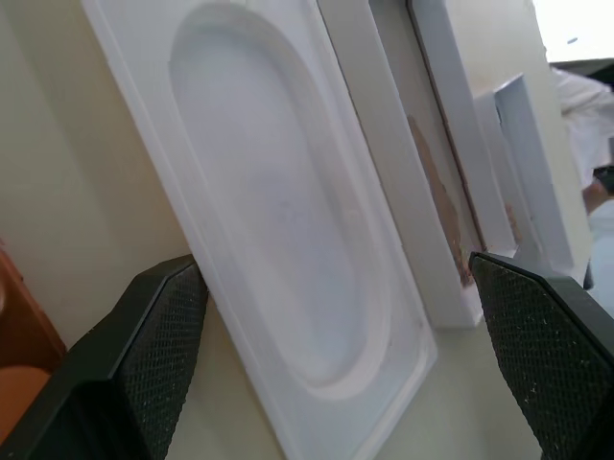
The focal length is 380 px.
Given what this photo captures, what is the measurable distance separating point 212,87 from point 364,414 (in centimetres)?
11.3

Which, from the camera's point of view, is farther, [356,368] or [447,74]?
[447,74]

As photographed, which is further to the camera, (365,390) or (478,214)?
(478,214)

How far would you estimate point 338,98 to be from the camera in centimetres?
14.3

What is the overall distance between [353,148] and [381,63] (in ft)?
0.131

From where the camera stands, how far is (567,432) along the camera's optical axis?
63 millimetres

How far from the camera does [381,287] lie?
14.7 centimetres

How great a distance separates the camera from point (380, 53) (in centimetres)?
15.2

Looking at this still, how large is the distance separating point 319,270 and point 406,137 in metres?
0.070

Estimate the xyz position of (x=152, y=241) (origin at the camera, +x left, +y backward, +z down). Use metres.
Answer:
(0.037, -0.091, 0.002)

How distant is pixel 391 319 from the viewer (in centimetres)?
14.6

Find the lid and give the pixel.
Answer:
[530, 163]

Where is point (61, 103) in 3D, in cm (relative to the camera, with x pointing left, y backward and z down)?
(5.6, -8.4, -2.9)

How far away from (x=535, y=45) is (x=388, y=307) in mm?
515

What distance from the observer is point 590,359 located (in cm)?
5.8

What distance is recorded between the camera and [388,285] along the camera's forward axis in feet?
0.483

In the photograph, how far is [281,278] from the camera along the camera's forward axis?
4.58 inches

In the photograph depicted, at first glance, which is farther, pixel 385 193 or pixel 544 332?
pixel 385 193
